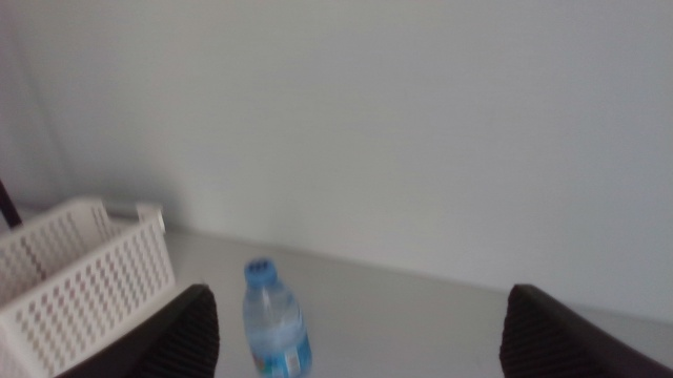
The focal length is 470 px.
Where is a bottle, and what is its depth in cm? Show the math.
Pixel: (277, 332)
Endpoints: (244, 324), (302, 313)
Span in the image = sqrt((302 - 244)**2 + (324 - 313)**2) = 59 px
True span ~ 5.9 cm
Depth = focal length * true span / span in the image = 470 * 5.9 / 59 = 47.0 cm
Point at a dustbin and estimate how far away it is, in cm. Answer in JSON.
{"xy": [79, 278], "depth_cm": 56.4}
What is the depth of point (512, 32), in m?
0.464
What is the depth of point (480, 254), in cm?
62.8
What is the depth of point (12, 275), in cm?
64.9
